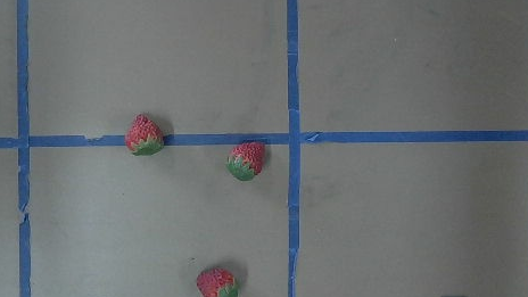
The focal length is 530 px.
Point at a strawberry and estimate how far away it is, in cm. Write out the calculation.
Position in the image: (216, 285)
Opposite edges: (203, 295), (234, 279)
Span in pixels = sqrt((234 - 203)**2 + (295 - 279)**2) = 35 px
Physical span ~ 3.1 cm
Distance = focal length * physical span / span in pixels = 530 * 3.1 / 35 = 46.9 cm
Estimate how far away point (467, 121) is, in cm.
48.5
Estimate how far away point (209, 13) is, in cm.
47.5
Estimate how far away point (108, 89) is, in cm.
47.4
